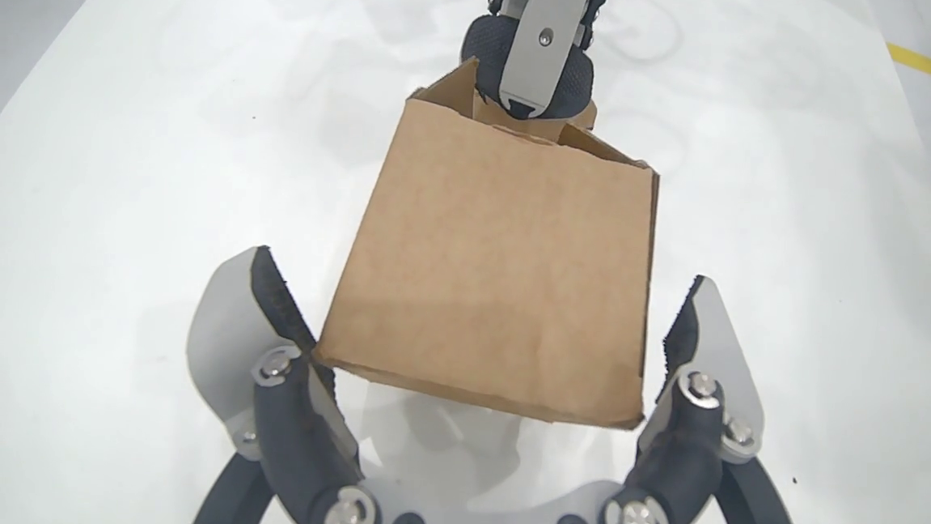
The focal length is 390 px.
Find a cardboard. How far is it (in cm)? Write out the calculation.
Pixel: (497, 272)
Endpoints: (369, 201), (647, 299)
Size in pixels = sqrt((647 - 369)^2 + (299 - 201)^2) = 295 px
Physical size: about 8.0 cm
Depth = focal length * physical size / size in pixels = 390 * 8.0 / 295 = 10.6 cm
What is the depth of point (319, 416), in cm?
7.3
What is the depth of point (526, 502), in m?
0.154
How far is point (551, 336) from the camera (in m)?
0.096
